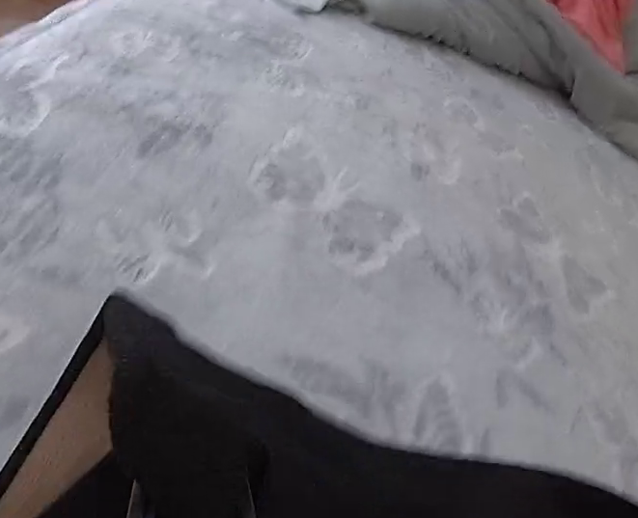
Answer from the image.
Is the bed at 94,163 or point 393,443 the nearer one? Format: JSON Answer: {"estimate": "point 393,443"}
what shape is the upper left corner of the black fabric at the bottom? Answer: a pointed corner
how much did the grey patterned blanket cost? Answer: i can't tell its price from the photo.
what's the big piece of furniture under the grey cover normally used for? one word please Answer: sleeping
